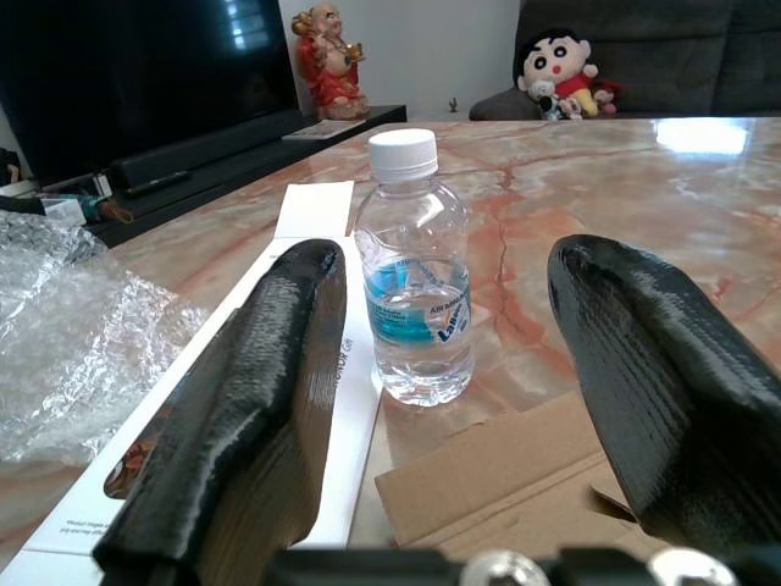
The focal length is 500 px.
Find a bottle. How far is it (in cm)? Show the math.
Position in the image: (416, 304)
Edge pixels: (406, 128), (418, 405)
Size in pixels = sqrt((418 - 406)**2 + (405 - 128)**2) = 277 px
True size ~ 13.7 cm
Distance = focal length * true size / size in pixels = 500 * 13.7 / 277 = 24.7 cm
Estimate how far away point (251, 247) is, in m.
0.492
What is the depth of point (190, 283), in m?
0.436
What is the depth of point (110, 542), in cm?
4.9
